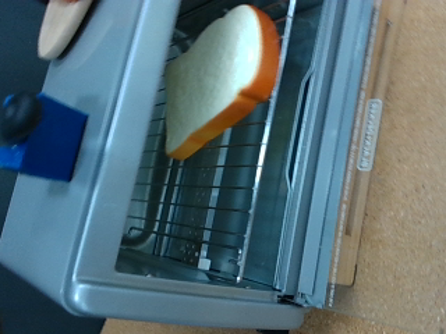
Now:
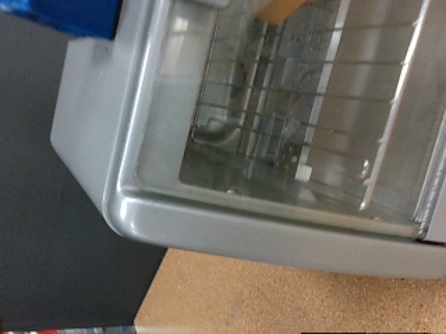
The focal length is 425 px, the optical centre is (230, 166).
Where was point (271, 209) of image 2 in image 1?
[176, 286]
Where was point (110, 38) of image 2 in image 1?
[68, 180]
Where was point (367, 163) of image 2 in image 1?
[240, 251]
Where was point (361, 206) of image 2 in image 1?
[237, 280]
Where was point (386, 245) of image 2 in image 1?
[255, 305]
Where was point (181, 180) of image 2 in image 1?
[117, 270]
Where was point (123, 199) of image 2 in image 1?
[77, 286]
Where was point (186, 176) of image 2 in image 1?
[119, 267]
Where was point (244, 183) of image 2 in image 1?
[159, 270]
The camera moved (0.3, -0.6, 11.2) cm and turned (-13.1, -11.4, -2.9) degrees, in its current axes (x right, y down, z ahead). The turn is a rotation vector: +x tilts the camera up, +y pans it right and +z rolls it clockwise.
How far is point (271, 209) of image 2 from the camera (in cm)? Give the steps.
In image 1: (176, 286)
Lens distortion: small
With the camera's turn undone = (176, 286) rotated by (13.1, 11.4, 2.9) degrees = (258, 184)
Parallax in y = 184 − 209 = -25 px
Pixels from centre = 184 − 166 = 18 px
Depth = (focal length × move down − pixels from centre × move ahead) / parallax = (425 × (-0.6) − 18 × 11.2) / (-25) = (-255 − 201.6) / (-25) = -456.6 / (-25) = 18.3 cm
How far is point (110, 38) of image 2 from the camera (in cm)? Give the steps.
In image 1: (68, 180)
Lens distortion: small
With the camera's turn undone = (68, 180) rotated by (13.1, 11.4, 2.9) degrees = (159, 77)
Parallax in x = 159 − 110 = 49 px
Pixels from centre = 159 − 230 = -71 px
Depth = (focal length × move right − pixels from centre × move ahead) / parallax = (425 × 0.3 − (-71) × 11.2) / 49 = (127.5 − (-795.2)) / 49 = 922.7 / 49 = 18.8 cm
